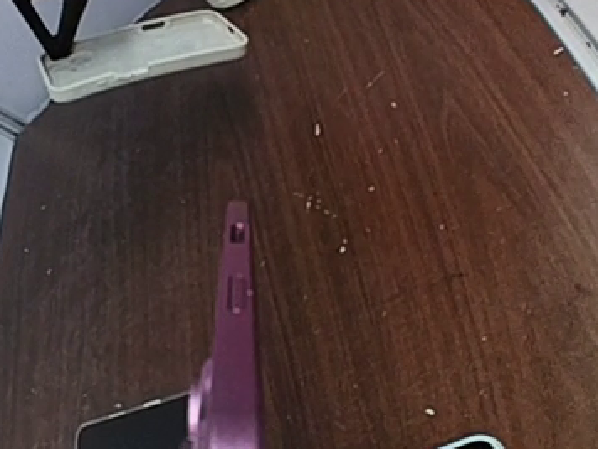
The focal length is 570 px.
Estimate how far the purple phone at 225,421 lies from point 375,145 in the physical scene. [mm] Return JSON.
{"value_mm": 328}
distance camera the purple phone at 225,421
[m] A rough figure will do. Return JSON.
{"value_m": 0.07}
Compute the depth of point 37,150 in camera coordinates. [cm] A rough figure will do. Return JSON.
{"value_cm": 75}
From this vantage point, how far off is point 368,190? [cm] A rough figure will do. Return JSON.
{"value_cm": 37}
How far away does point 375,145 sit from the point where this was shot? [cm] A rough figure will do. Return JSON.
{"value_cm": 38}
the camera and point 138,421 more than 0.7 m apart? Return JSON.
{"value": false}
